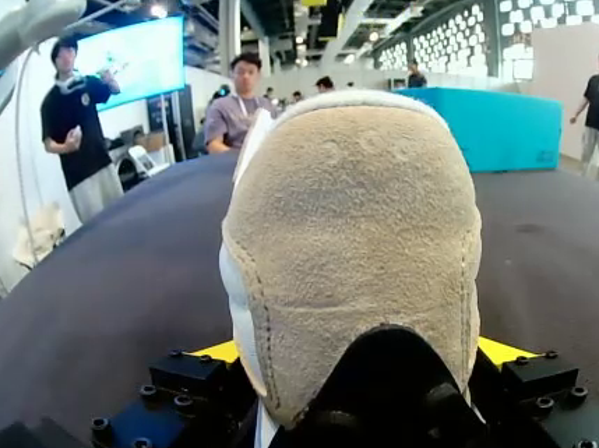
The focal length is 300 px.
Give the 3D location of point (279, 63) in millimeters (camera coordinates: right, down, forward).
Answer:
(-692, -4110, 6813)

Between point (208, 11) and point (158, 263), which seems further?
point (208, 11)

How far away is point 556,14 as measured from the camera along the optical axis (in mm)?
2672

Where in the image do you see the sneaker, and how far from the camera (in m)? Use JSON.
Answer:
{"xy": [353, 210], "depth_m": 0.061}

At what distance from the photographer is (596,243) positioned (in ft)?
0.555

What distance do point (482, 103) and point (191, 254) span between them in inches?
17.46

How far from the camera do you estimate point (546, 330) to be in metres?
0.114

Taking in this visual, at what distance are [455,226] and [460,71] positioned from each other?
23.063ft

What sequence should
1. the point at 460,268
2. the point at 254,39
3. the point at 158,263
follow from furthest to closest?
the point at 254,39
the point at 158,263
the point at 460,268

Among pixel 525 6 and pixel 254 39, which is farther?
pixel 254 39

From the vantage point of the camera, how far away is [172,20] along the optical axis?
1.776 meters

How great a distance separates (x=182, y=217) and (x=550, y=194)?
514 mm

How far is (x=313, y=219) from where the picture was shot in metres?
0.064

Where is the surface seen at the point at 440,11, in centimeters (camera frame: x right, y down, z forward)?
(306.0, -528.0, 517.5)

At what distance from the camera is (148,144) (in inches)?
143.45

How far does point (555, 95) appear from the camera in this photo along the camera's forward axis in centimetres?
323.5

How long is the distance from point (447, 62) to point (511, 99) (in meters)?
6.929

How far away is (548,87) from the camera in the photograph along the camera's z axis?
3.360 meters
